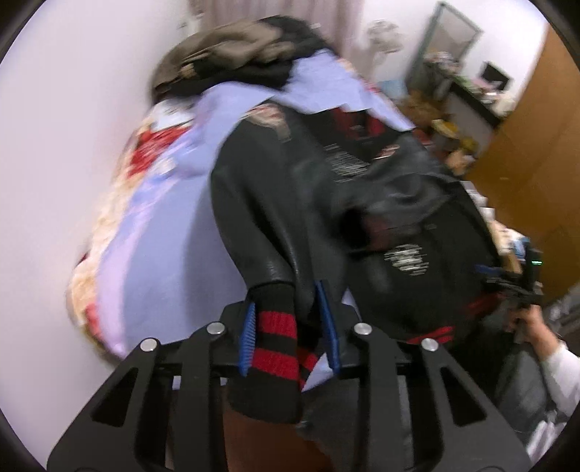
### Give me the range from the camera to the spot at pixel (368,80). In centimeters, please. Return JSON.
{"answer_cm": 162.3}

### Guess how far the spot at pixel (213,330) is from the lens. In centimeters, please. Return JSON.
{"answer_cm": 7.3}

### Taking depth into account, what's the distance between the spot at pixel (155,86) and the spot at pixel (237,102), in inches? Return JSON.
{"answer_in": 21.9}

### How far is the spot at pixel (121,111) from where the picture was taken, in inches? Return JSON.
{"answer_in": 18.1}

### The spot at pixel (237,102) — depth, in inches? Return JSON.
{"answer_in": 17.0}

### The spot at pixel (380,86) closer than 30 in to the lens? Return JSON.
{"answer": false}

